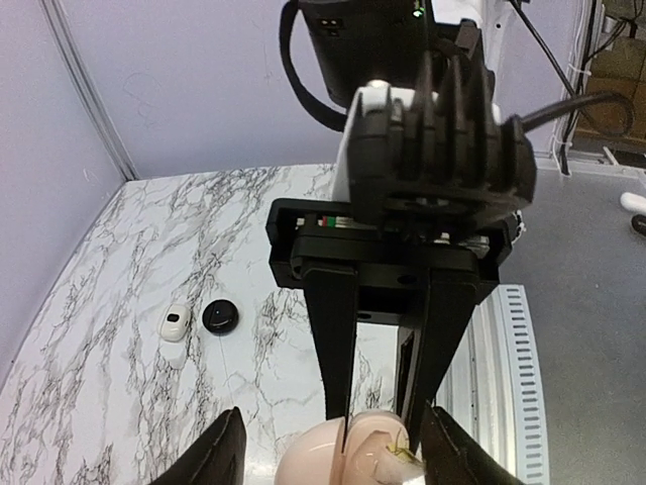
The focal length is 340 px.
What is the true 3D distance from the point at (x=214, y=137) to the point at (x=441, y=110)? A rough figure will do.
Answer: 74 cm.
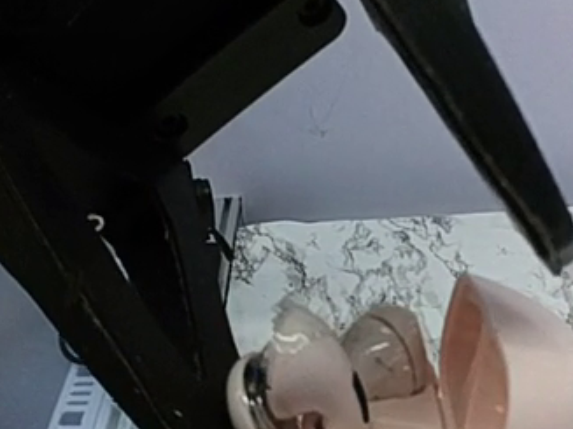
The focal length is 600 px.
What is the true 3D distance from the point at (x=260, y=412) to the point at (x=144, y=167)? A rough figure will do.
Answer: 6 cm.
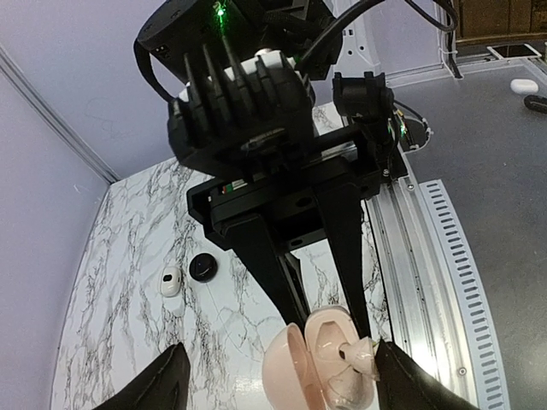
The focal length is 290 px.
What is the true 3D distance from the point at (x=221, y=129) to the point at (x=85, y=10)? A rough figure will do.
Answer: 70 cm.
